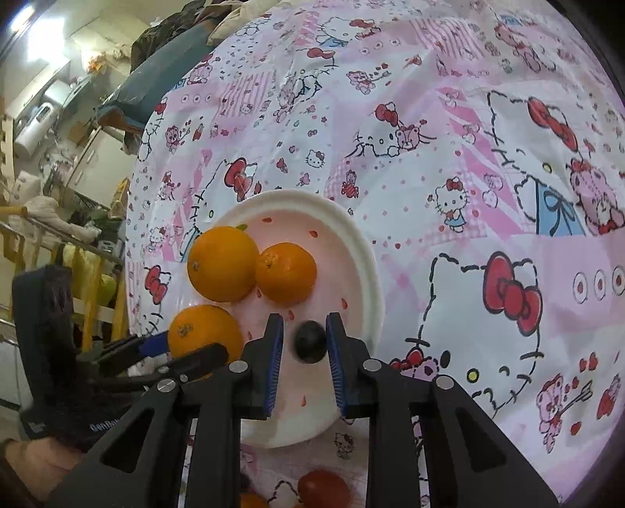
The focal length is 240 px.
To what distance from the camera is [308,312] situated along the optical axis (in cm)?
17.1

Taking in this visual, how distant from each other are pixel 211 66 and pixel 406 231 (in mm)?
457

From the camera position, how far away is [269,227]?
7.95 inches

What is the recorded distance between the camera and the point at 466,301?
0.11 m

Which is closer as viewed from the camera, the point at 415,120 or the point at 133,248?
the point at 415,120

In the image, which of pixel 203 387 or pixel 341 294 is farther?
pixel 341 294

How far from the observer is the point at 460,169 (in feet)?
0.42

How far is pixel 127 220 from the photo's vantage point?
0.34m

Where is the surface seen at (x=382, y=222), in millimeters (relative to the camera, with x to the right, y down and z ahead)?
(54, -26, 157)

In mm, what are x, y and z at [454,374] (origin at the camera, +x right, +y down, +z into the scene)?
(80, 61, 99)

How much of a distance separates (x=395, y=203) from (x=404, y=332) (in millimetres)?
85

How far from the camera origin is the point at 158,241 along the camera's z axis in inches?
10.60

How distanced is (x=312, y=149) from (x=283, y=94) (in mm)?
142

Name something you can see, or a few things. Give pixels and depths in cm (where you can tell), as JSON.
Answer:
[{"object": "plate", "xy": [352, 242], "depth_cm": 14.7}, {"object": "pink Hello Kitty cloth", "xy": [469, 156], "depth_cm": 12.7}, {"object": "dark round fruit", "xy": [309, 340], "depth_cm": 10.8}, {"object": "red fruit", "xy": [322, 491]}]

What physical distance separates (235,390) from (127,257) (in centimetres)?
40.2

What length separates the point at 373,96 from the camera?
0.630ft

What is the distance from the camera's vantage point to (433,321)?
11.5 centimetres

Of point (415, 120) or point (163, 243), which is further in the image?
point (163, 243)
